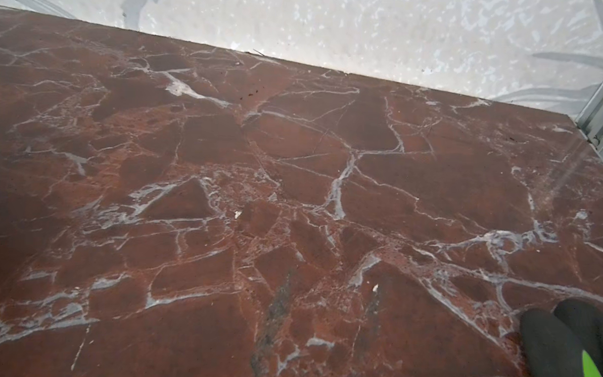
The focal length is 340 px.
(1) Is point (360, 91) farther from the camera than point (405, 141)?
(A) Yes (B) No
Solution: A
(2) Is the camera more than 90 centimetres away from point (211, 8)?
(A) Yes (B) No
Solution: B
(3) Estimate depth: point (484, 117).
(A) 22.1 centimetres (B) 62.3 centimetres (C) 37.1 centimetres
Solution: C
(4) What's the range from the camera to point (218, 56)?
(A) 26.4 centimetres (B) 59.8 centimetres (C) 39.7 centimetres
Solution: C
